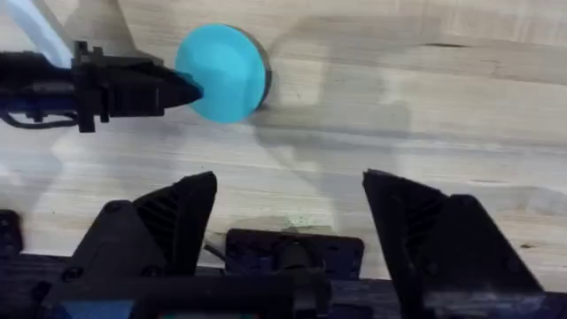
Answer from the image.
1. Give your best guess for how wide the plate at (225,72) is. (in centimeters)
9.1 cm
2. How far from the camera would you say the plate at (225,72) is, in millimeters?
392 mm
